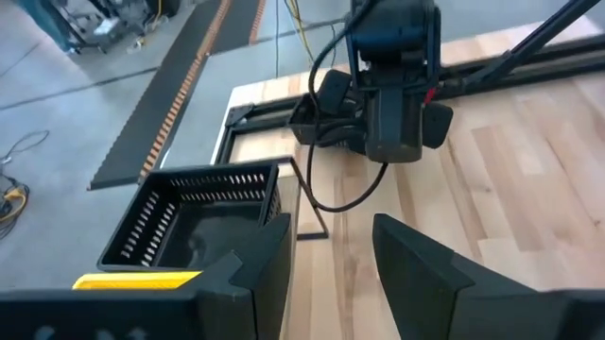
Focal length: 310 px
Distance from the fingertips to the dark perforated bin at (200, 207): 276 mm.
